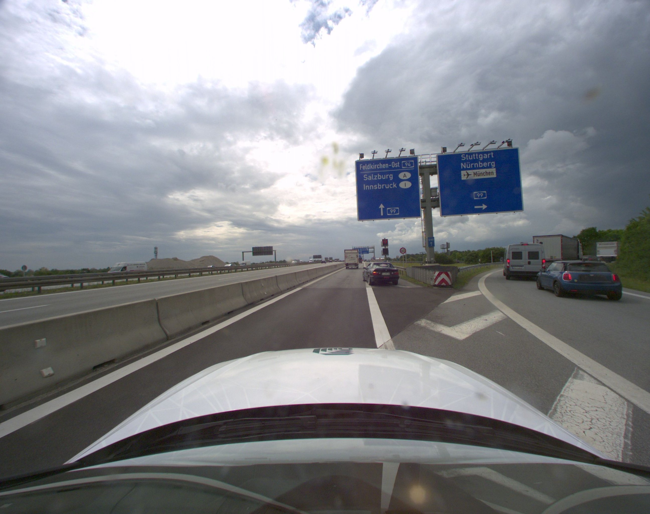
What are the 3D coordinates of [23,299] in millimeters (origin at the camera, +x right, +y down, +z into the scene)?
(-14297, 2025, 11348)

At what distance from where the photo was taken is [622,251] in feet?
83.5

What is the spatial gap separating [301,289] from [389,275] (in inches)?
188

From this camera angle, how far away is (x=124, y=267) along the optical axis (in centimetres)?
4073

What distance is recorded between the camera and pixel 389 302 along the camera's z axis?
331 inches

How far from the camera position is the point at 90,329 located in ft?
11.8

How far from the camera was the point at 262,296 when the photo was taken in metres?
9.54

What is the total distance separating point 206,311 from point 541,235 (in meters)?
36.8

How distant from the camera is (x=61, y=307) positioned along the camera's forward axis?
8.98 meters

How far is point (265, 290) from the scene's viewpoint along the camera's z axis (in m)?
10.2

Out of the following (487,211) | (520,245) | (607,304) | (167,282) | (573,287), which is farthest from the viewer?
(487,211)

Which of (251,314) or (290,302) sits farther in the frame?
(290,302)

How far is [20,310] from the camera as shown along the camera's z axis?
8.51m

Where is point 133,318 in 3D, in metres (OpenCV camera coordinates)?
(-3.46, 1.10, 4.29)

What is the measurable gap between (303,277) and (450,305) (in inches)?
430

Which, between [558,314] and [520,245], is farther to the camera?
[520,245]

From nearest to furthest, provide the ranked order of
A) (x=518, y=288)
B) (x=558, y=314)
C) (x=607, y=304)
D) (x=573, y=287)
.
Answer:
(x=558, y=314)
(x=607, y=304)
(x=573, y=287)
(x=518, y=288)

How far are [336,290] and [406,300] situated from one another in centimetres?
411

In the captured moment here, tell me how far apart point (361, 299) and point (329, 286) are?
15.9ft

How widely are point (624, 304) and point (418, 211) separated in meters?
15.2

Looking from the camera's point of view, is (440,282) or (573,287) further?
(440,282)

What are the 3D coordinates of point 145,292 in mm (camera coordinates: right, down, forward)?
(-9917, 1965, 13117)

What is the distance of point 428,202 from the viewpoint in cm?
2223
